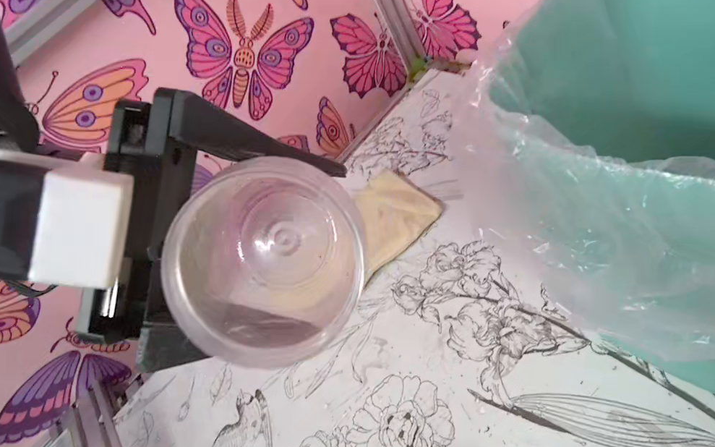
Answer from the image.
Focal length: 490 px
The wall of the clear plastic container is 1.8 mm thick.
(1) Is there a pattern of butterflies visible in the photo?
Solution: Yes, a pattern of butterflies is visible on the pink surface.
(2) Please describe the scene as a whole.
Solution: A black gripper is positioned at a clear, round plastic container, with a beige folded item lying close by on a white surface covered in black floral line drawings. A teal bin with a translucent plastic liner stands on the right. A pink surface decorated with colourful butterflies fills the upper left of the view.
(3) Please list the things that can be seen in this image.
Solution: The image shows a black gripper with a white part, a clear round plastic container, a beige folded item, a teal bin with a translucent plastic liner, a pink patterned surface and a white surface with line drawings.
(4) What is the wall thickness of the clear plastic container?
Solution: 1.8 mm
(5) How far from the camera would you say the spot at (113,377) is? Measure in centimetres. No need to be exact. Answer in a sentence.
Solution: The camera is 77cm from the spot at (113,377).
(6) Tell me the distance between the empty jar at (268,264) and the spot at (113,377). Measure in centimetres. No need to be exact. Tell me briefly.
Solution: Around 72cm.
